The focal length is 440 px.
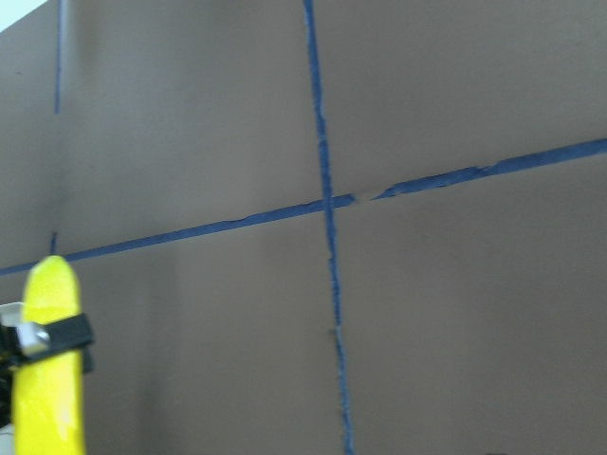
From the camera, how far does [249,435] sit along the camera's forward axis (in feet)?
1.297

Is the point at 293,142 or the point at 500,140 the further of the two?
the point at 293,142

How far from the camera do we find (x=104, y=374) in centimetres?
49.7

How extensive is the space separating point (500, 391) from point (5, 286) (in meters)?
0.642

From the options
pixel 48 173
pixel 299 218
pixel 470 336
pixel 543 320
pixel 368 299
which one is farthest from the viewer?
pixel 48 173

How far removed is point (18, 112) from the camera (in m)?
0.661

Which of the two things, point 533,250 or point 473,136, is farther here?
point 473,136

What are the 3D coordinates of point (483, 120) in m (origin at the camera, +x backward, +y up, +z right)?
(-0.330, 0.079, 0.134)

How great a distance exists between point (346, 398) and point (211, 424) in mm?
145

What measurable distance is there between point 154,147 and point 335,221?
0.251 meters

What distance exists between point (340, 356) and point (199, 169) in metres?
0.242

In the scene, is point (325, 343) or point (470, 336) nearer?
point (470, 336)

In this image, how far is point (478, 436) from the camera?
30.6cm

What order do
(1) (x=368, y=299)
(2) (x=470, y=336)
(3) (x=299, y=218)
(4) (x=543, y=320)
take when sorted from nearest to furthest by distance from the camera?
(4) (x=543, y=320)
(2) (x=470, y=336)
(1) (x=368, y=299)
(3) (x=299, y=218)

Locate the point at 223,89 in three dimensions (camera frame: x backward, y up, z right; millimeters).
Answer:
(-462, 144, -86)

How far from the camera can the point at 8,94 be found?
2.242ft

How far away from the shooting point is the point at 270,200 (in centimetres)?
41.6

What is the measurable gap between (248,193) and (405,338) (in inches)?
7.85

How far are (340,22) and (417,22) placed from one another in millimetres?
74

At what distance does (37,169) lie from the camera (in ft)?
2.020

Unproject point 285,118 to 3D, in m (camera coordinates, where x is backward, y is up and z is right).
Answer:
(-0.419, 0.103, -0.018)

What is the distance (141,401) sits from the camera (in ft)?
1.524

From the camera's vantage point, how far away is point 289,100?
1.373 feet
